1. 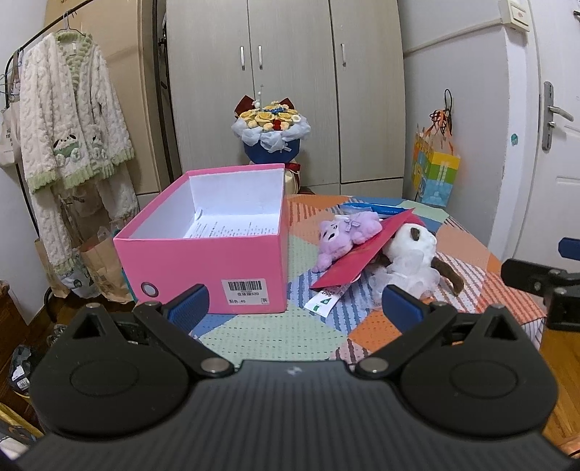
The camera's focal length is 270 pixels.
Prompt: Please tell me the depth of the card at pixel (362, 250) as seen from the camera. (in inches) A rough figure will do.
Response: 14 inches

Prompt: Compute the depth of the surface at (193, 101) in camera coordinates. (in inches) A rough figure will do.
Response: 38 inches

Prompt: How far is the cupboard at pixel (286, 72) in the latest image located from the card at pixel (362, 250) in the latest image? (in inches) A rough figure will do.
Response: 36 inches

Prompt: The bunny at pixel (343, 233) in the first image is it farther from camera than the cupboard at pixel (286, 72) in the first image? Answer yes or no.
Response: no

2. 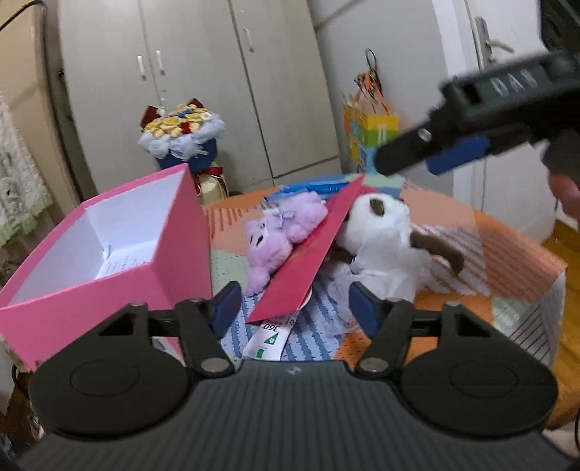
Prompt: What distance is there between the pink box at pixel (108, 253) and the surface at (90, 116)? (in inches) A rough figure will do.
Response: 28 inches

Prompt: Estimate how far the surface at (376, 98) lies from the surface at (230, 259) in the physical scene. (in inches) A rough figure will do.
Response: 29 inches

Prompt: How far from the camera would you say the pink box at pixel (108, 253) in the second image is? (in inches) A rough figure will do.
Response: 15 inches

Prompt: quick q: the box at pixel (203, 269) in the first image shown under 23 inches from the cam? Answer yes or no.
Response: yes

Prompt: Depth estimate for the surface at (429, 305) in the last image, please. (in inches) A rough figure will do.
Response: 8 inches

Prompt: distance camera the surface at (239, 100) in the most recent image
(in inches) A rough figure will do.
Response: 38 inches

